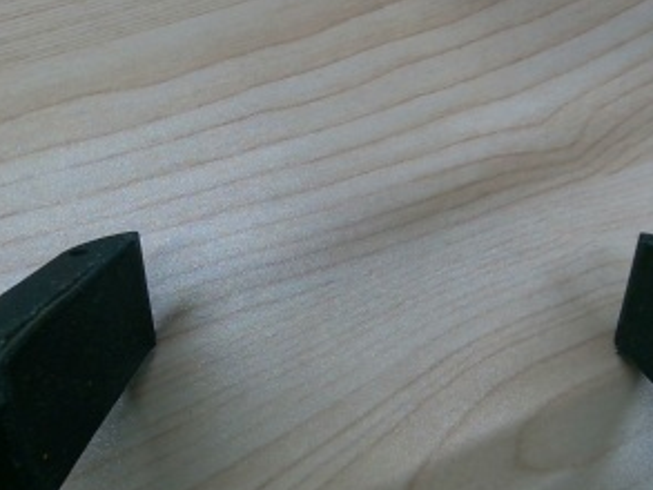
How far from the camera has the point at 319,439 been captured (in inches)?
3.44

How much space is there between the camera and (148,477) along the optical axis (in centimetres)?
8.6

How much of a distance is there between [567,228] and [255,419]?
0.076 meters

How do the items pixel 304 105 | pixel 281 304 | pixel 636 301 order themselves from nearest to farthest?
pixel 636 301
pixel 281 304
pixel 304 105

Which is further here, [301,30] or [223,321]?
[301,30]

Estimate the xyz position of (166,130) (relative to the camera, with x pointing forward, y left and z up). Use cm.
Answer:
(11.7, 3.8, 2.7)

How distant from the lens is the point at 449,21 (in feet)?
0.428

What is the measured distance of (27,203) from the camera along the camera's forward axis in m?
0.110

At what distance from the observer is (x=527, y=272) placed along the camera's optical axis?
0.326 feet

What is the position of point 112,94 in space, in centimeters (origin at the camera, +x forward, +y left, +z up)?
(12.3, 5.3, 3.8)

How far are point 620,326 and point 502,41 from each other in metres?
0.080

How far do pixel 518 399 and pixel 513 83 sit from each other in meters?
0.078

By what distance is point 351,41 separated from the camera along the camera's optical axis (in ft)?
0.420

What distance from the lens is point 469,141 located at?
11.4 centimetres

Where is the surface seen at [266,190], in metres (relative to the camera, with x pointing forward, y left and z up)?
(0.110, 0.013, 0.012)

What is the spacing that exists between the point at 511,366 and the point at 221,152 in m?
0.078

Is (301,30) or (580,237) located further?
(301,30)

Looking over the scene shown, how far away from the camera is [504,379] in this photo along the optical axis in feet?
0.297

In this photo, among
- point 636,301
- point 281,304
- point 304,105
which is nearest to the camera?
point 636,301

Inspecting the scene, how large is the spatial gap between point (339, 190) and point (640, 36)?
9.4cm

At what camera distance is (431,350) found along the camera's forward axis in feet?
0.306
